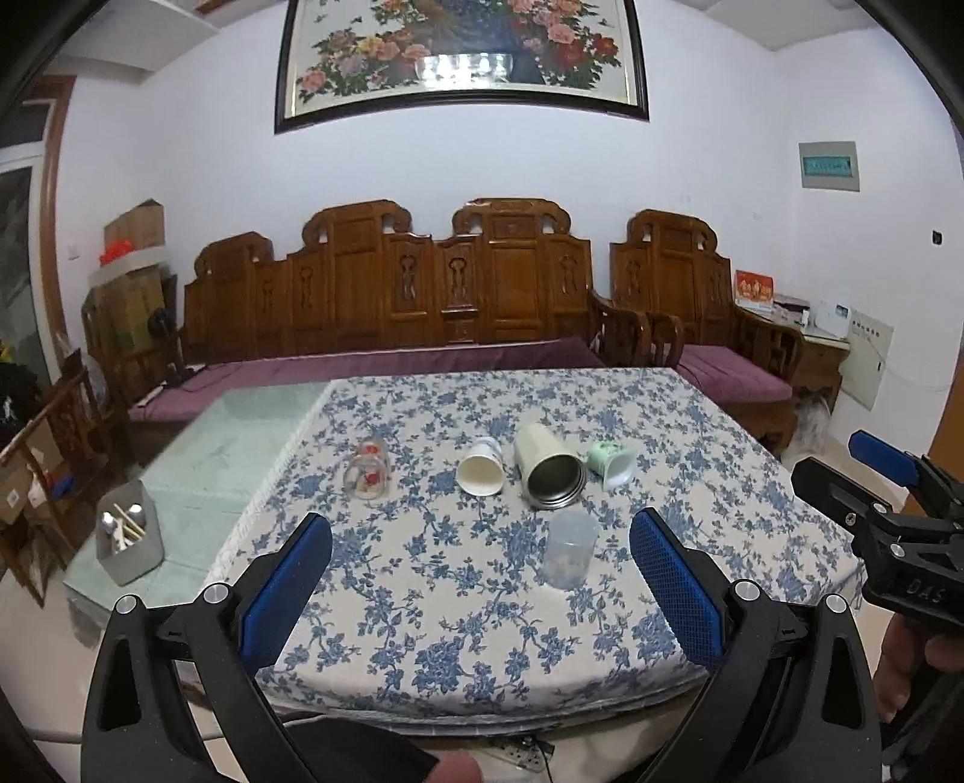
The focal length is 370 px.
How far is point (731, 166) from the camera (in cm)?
132.5
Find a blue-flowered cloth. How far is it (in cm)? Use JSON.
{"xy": [458, 609], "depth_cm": 37.3}
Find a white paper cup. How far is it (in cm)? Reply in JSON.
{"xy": [481, 467], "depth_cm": 54.0}
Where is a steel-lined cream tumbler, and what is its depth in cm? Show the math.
Position in the image: (549, 473)
Edge pixels: (514, 442), (574, 498)
Size in the image = sqrt((574 - 514)^2 + (498 - 442)^2) = 82 px
Real size ≈ 12.6 cm
Distance from the camera = focal length * real size / size in the image = 370 * 12.6 / 82 = 56.9 cm
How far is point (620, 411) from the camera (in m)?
0.78
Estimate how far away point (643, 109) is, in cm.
122.7
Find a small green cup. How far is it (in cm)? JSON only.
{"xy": [612, 462], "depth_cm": 54.0}
